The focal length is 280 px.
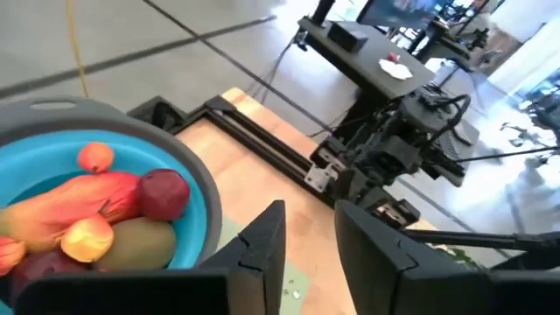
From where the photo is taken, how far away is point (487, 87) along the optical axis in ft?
15.62

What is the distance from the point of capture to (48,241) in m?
0.21

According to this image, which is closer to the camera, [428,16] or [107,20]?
[428,16]

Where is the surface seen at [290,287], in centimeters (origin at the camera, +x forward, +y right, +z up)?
(48.6, 1.4, -21.9)

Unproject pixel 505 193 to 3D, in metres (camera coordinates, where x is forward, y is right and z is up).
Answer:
(3.193, 2.545, -0.381)

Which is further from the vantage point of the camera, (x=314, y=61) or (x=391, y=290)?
(x=314, y=61)

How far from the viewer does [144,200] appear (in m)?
0.24

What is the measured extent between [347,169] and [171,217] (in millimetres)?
265

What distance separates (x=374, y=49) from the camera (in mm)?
1122

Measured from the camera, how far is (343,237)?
93 mm

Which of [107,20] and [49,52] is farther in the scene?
[107,20]

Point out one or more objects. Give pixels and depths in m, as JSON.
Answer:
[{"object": "dark red ball", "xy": [164, 192], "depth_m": 0.243}]

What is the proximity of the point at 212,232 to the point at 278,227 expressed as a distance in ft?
0.57

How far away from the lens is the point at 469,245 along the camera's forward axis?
56.5cm

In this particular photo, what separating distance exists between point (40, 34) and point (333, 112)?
7.510 ft

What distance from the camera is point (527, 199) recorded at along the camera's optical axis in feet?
10.89

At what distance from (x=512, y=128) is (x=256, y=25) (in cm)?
402.2

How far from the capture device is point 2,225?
0.21m
